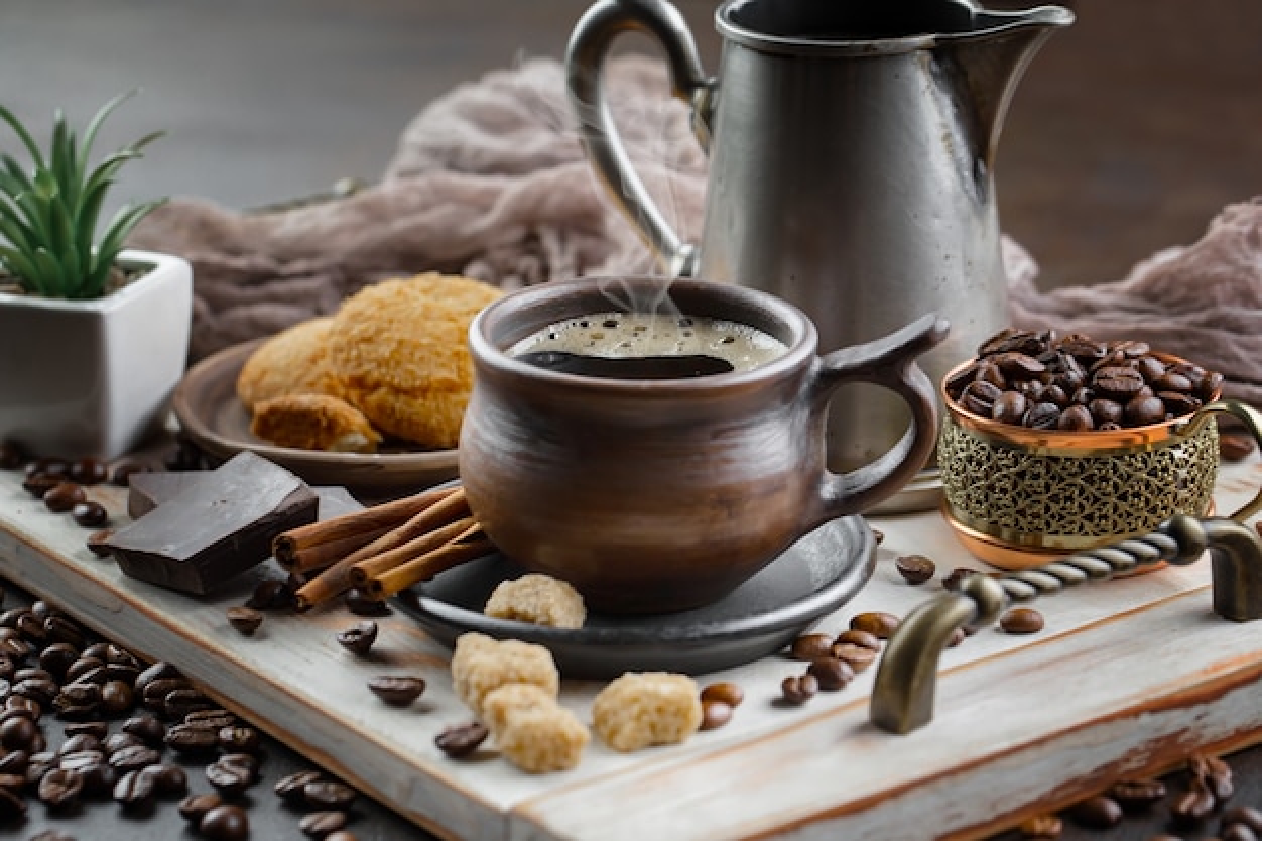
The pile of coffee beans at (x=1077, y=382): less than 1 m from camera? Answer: yes
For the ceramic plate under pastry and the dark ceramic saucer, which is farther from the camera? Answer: Comparing the dark ceramic saucer and the ceramic plate under pastry, the more distant object is the ceramic plate under pastry.
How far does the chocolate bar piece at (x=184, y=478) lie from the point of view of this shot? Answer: Seen from the camera, the chocolate bar piece at (x=184, y=478) lies at a depth of 0.858 m.
